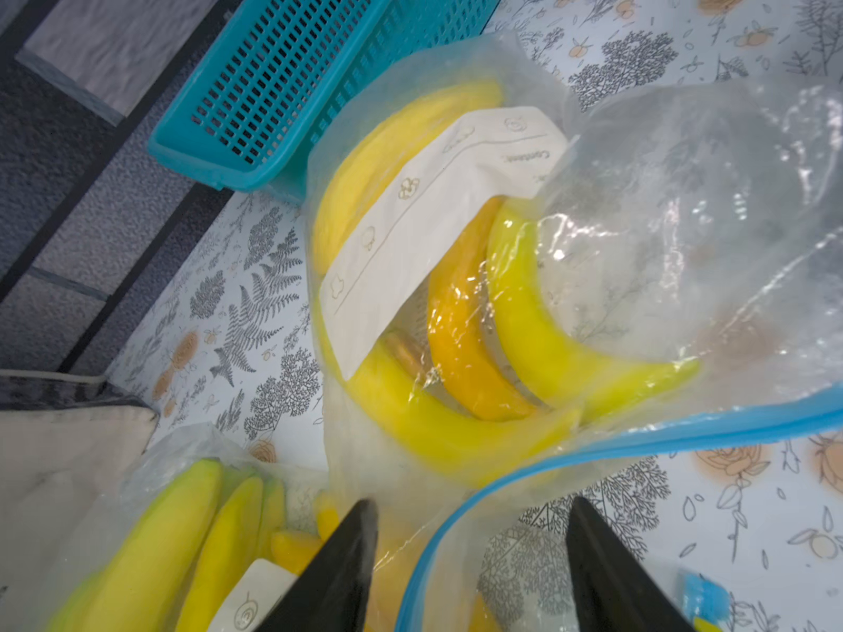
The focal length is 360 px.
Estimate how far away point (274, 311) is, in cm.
34.1
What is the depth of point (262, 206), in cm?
42.5
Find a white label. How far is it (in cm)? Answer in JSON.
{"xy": [494, 154], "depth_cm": 14.9}
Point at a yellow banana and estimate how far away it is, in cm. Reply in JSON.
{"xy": [143, 575], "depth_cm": 17.7}
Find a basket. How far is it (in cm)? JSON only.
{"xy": [294, 56], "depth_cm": 41.2}
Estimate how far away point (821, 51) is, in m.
0.204
